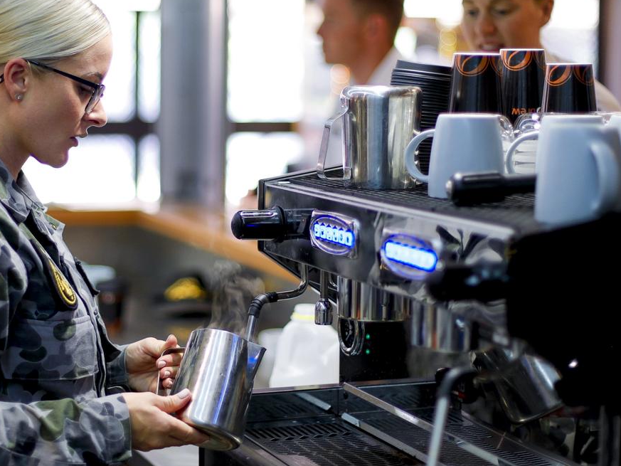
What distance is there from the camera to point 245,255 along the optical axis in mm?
2973

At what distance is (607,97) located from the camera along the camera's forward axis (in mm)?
2122

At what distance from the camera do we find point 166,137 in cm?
564

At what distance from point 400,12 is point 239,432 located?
230 cm

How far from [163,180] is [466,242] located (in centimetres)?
477

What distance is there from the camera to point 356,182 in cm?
123

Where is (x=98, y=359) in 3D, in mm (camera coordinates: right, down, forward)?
(-272, 163, 1295)

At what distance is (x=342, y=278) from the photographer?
3.88 ft

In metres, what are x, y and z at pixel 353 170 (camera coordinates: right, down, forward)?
(0.05, -0.08, 1.23)

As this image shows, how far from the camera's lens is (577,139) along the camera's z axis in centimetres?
90

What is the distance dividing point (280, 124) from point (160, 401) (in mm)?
5973

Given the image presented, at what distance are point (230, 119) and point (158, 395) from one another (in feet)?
14.8

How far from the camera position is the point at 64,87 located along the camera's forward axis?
3.99 ft

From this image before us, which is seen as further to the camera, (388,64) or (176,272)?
(176,272)

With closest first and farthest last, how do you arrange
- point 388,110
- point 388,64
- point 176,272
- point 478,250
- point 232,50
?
1. point 478,250
2. point 388,110
3. point 388,64
4. point 176,272
5. point 232,50

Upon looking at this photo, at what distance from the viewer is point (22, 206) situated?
1220 millimetres

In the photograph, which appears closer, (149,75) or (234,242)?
(234,242)

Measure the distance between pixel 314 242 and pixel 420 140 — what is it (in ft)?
0.56

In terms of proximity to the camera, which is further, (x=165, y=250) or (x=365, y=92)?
(x=165, y=250)

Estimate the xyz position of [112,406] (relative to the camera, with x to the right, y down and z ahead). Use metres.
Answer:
(-0.22, 0.20, 1.14)

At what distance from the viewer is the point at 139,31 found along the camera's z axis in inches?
263

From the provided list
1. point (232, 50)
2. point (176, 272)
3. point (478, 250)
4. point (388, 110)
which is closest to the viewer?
point (478, 250)

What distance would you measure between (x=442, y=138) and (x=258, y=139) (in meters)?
5.99
